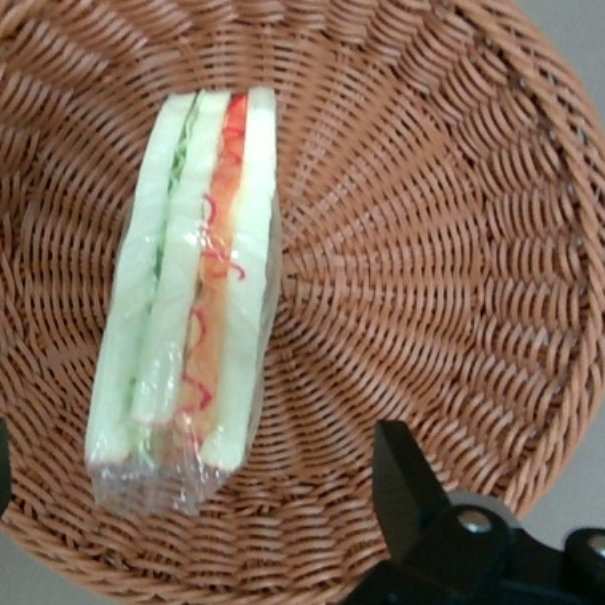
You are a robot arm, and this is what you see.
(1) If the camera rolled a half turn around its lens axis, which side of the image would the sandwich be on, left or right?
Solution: right
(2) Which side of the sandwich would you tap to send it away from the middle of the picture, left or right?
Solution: right
